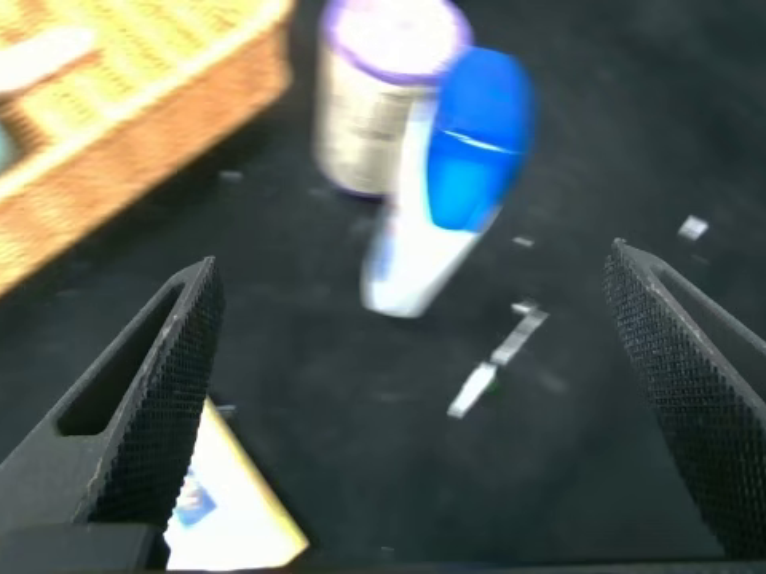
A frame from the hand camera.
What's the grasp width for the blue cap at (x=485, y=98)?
3.0 centimeters
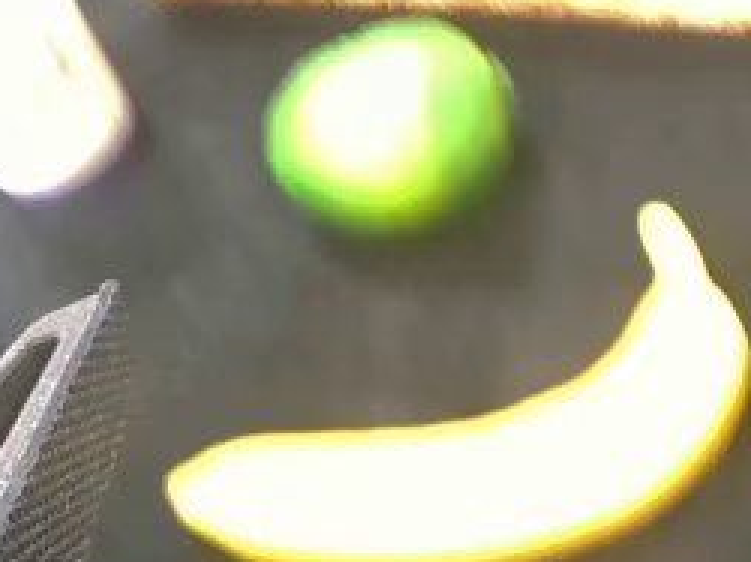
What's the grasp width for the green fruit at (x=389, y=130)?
8.2 centimeters
